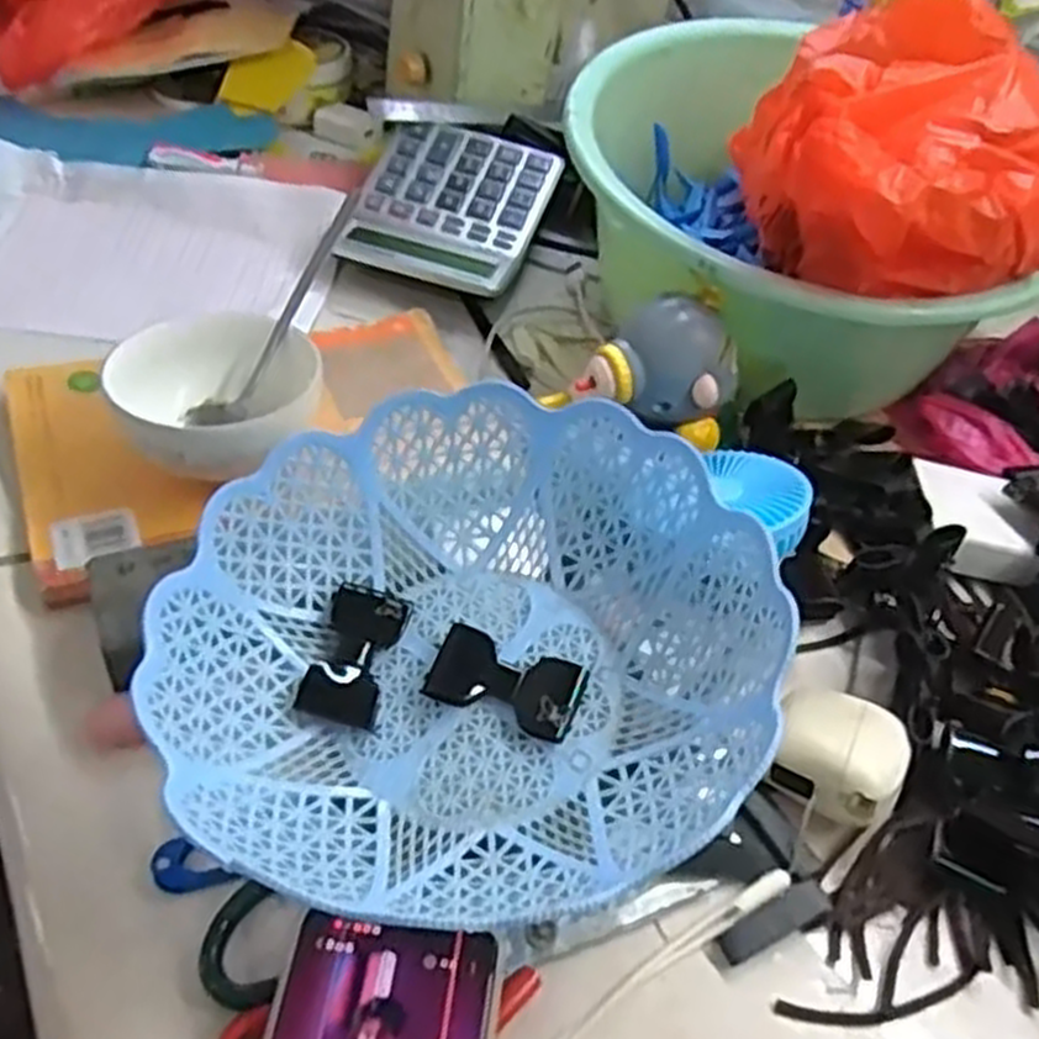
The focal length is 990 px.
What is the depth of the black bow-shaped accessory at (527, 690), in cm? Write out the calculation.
Opposite edges: (435, 655), (579, 707)
True size ~ 6.6 cm
Size in pixels = sqrt((579 - 435)**2 + (707 - 655)**2) = 153 px
Depth = focal length * true size / size in pixels = 990 * 6.6 / 153 = 42.7 cm
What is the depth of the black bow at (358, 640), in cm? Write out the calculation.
Opposite edges: (373, 589), (330, 721)
True size ~ 6.2 cm
Size in pixels = sqrt((373 - 330)**2 + (721 - 589)**2) = 139 px
Depth = focal length * true size / size in pixels = 990 * 6.2 / 139 = 44.2 cm
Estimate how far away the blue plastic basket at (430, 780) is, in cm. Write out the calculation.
Opposite edges: (143, 644), (796, 644)
True size ~ 27.7 cm
Size in pixels = 796 - 143 = 653 px
Depth = focal length * true size / size in pixels = 990 * 27.7 / 653 = 42.0 cm
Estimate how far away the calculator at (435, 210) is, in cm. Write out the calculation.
Opposite edges: (365, 181), (536, 232)
True size ~ 13.1 cm
Size in pixels = sqrt((536 - 365)**2 + (232 - 181)**2) = 178 px
Depth = focal length * true size / size in pixels = 990 * 13.1 / 178 = 72.9 cm
